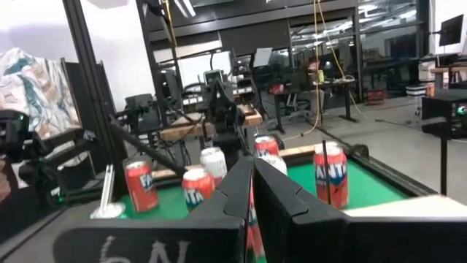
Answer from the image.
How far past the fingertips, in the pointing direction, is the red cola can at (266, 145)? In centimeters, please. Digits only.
32.6
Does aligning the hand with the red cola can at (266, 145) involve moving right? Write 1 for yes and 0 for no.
1
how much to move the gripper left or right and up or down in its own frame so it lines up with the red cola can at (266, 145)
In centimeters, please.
right by 5.6, down by 13.5
